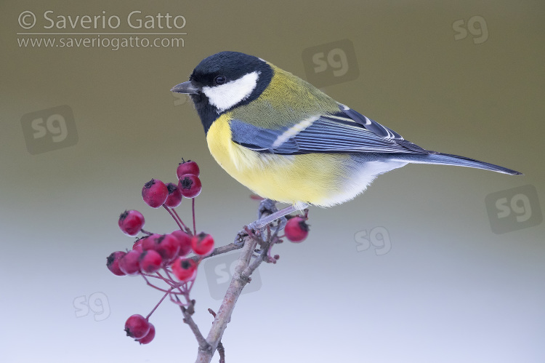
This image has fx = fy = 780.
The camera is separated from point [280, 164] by 32.4cm.
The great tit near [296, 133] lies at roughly 33.2cm from the camera.
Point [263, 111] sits 33.5cm from the camera.
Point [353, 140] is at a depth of 33.5cm.
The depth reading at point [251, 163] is 32.4cm.
